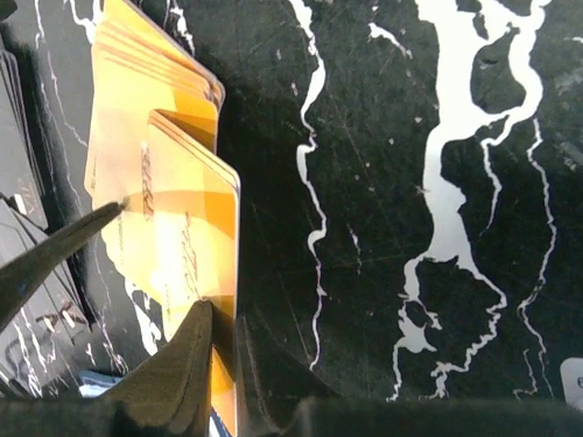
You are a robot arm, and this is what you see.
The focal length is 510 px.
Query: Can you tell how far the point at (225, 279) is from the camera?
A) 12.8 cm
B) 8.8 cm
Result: A)
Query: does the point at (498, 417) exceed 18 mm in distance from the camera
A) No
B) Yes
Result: B)
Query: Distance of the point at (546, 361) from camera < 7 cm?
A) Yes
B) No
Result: B)
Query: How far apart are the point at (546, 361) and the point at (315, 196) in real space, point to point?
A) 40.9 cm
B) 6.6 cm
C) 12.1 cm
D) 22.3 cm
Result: B)
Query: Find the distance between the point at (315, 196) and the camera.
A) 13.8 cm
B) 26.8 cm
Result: A)
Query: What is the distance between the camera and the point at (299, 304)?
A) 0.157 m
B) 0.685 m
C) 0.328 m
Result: A)
